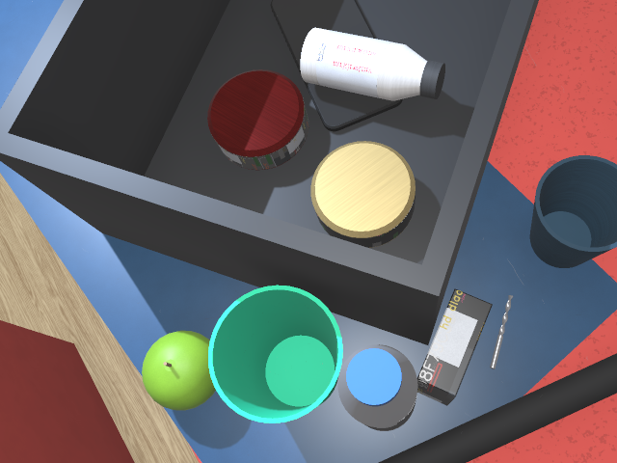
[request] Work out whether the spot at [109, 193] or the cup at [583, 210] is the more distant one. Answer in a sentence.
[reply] Out of the spot at [109, 193] and the cup at [583, 210], the one further from the camera is the cup at [583, 210].
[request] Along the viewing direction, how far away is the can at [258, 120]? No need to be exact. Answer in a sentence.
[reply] From where the picture was taken, the can at [258, 120] is about 54 cm away.
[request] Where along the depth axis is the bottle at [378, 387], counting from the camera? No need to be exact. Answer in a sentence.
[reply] Along the camera's viewing axis, the bottle at [378, 387] is 33 cm out.
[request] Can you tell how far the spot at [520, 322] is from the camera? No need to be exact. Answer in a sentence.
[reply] Measured from the camera, the spot at [520, 322] is 49 cm away.
